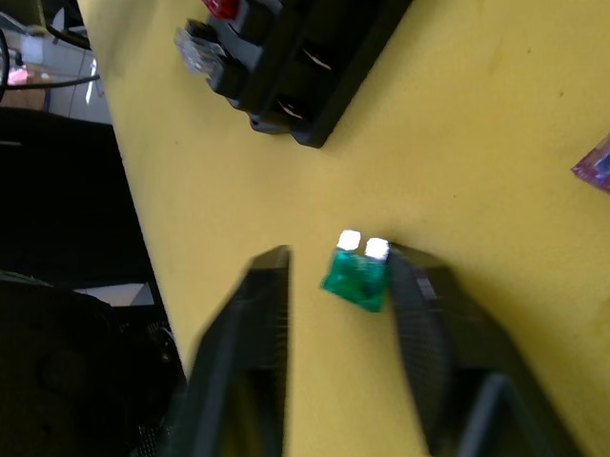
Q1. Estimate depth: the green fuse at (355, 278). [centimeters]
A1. about 9.8 centimeters

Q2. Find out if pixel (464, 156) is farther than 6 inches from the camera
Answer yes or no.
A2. no

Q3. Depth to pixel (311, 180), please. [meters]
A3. about 0.123 meters

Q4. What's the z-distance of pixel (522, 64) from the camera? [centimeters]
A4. about 8.0 centimeters

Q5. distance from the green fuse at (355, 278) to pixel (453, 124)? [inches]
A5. about 1.8 inches

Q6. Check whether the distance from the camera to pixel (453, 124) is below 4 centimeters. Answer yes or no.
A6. no

